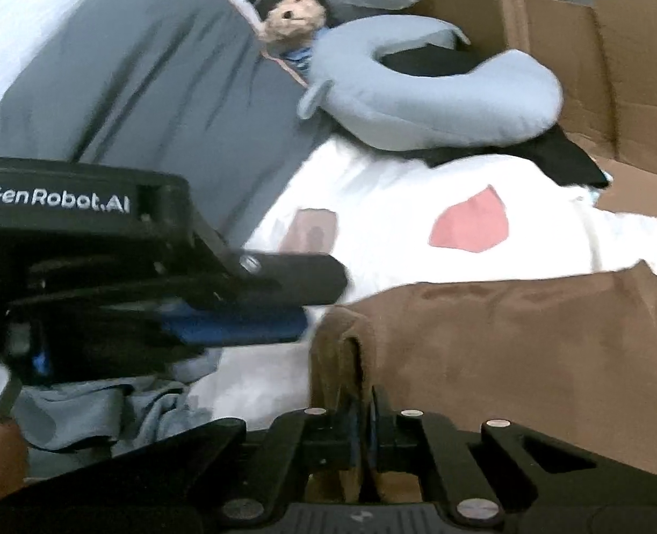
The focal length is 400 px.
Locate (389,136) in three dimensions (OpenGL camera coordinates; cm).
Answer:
(6.2, 13.9, -40.7)

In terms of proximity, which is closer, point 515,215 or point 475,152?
point 515,215

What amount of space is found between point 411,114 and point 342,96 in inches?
3.16

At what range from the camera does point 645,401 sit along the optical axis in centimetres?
17.1

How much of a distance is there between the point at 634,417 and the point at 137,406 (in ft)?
1.265

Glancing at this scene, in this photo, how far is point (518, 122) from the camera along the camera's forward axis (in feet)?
1.178

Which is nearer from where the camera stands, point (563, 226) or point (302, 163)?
point (563, 226)

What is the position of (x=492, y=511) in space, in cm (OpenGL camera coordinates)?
(2.6, -3.9, -5.2)

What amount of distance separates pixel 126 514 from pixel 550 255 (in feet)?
1.056

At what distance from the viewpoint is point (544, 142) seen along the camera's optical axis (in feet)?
1.300

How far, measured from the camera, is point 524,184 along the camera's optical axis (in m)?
0.326

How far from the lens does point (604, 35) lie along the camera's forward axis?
1.057 feet

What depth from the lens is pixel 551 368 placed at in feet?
0.717

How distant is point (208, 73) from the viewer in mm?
441

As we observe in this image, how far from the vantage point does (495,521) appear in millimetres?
50

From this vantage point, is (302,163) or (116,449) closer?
(116,449)

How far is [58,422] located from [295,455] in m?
0.333

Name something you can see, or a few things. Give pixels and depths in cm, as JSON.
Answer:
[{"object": "brown garment", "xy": [529, 354], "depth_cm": 23.4}, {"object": "grey blanket", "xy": [153, 85], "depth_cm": 41.9}, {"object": "blue neck pillow", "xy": [438, 101], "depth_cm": 36.8}, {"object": "small stuffed toy", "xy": [293, 15], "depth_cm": 49.2}]
